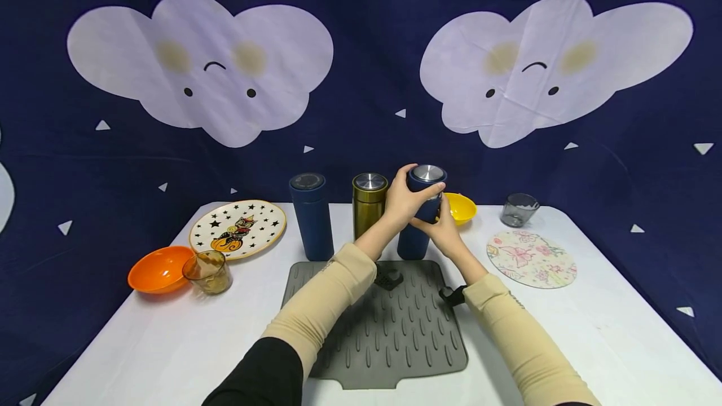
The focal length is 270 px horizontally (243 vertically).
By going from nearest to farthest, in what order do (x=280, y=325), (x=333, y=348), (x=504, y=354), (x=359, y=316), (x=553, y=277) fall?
1. (x=280, y=325)
2. (x=504, y=354)
3. (x=333, y=348)
4. (x=359, y=316)
5. (x=553, y=277)

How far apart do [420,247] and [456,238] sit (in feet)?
0.427

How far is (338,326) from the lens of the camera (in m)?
0.463

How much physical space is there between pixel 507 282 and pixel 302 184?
0.462 metres

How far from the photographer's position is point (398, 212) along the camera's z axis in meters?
0.400

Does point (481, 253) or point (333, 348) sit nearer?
point (333, 348)

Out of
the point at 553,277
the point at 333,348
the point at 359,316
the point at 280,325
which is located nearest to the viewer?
the point at 280,325

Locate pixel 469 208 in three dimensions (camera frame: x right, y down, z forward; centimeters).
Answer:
(26.9, 1.3, 64.5)

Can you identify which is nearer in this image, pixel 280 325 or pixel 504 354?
pixel 280 325

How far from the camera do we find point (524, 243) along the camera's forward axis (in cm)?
62.5

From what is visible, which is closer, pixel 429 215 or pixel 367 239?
pixel 367 239

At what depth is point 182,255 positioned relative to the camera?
549mm

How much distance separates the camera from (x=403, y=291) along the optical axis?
1.712 ft

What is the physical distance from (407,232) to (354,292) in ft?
0.789

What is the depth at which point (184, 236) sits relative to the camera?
2.042 ft

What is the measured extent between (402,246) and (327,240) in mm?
165

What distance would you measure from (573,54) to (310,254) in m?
0.677

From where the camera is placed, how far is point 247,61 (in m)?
0.486

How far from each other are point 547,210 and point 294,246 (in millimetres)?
683

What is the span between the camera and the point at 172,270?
0.531m

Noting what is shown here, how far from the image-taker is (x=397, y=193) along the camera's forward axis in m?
0.429

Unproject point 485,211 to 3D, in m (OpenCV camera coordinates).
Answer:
(0.341, 0.024, 0.719)

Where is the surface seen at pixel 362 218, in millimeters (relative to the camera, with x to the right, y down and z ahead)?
(7, 31, 505)
